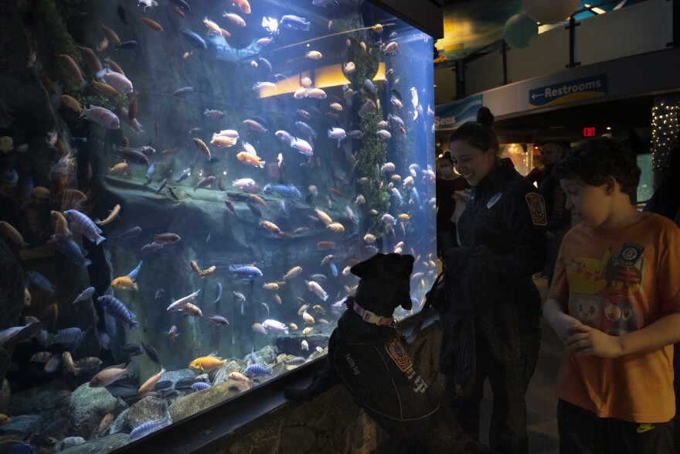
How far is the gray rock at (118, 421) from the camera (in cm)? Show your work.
Endpoints: (129, 408), (109, 434)
Physical span ≈ 22.2 cm
Span in the image = √((129 - 109)² + (434 - 408)²) = 33 px
Focal length ≈ 450 px
Depth = focal length × physical span / span in the image = 450 × 22.2 / 33 = 302.7 cm
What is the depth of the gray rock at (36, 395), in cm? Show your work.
Endpoints: (8, 410), (71, 390)
Physical span ≈ 39.8 cm
Span in the image = √((71 - 8)² + (410 - 390)²) = 66 px
Depth = focal length × physical span / span in the image = 450 × 39.8 / 66 = 271.4 cm
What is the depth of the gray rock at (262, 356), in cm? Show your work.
Endpoints: (245, 354), (277, 355)
Physical span ≈ 34.6 cm
Span in the image = √((277 - 245)² + (355 - 354)²) = 32 px
Depth = focal length × physical span / span in the image = 450 × 34.6 / 32 = 486.6 cm
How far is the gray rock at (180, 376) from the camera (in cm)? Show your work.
Endpoints: (159, 380), (196, 374)
Physical span ≈ 32.3 cm
Span in the image = √((196 - 159)² + (380 - 374)²) = 37 px
Depth = focal length × physical span / span in the image = 450 × 32.3 / 37 = 392.8 cm
